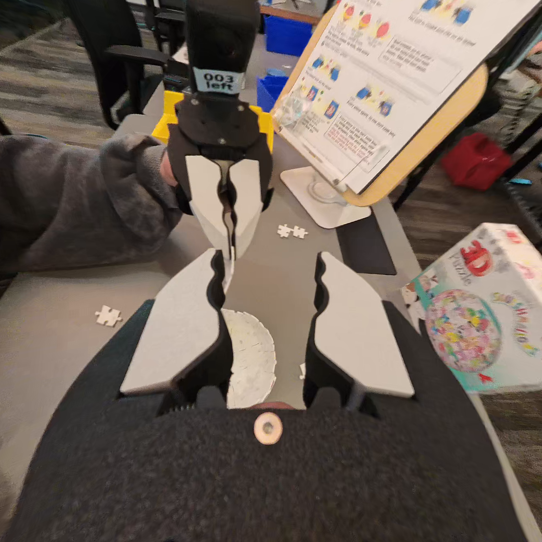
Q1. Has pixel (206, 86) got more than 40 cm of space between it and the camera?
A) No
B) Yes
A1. A)

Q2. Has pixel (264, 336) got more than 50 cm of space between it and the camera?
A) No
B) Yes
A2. A)

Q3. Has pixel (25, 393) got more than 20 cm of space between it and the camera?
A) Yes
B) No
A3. A)

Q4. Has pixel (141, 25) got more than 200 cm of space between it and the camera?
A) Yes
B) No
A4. A)

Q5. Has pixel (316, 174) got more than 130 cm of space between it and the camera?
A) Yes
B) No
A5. B)

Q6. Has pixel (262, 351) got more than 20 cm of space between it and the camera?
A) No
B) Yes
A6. B)

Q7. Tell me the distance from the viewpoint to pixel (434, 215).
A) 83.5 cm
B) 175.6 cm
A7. B)

